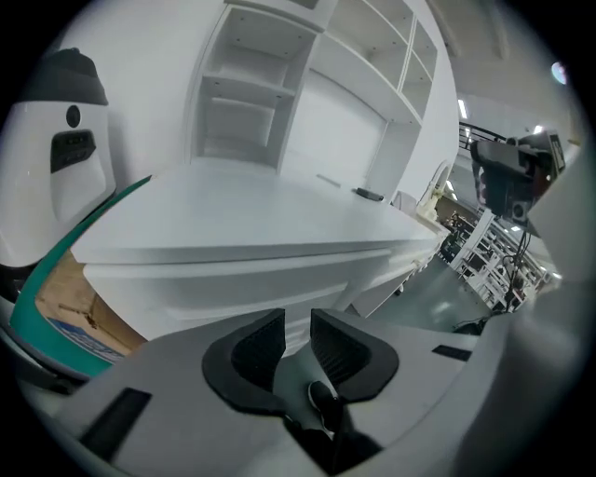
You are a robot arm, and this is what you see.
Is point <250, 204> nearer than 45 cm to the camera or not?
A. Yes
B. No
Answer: A.
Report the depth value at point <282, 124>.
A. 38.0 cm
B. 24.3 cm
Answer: A.
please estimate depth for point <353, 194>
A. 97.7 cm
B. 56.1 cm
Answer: B.
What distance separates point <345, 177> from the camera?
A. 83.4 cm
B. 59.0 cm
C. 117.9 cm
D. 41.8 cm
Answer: A.
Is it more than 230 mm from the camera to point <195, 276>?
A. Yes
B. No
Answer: B.
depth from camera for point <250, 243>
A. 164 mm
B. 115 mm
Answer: B.
